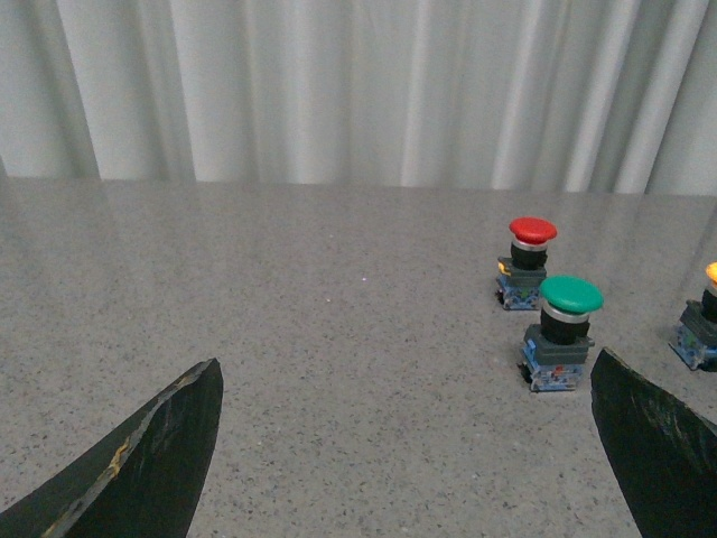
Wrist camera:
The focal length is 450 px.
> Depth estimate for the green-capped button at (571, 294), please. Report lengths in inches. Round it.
11
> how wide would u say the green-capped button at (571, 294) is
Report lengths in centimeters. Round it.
4
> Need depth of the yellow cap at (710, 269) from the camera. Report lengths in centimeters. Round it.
31
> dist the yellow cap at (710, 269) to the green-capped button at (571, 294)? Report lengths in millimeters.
119
